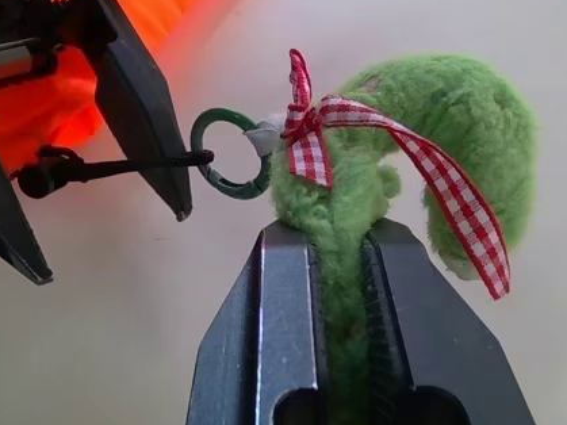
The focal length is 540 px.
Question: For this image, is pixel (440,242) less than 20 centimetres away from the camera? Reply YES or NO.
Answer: YES

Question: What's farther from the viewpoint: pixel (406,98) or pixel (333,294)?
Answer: pixel (406,98)

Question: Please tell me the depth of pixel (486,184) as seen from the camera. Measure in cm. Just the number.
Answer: 10.2

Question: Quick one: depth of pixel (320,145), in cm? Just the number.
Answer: 9.5

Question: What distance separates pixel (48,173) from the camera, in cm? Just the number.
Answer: 14.6

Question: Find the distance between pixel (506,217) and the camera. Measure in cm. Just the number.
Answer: 10.3

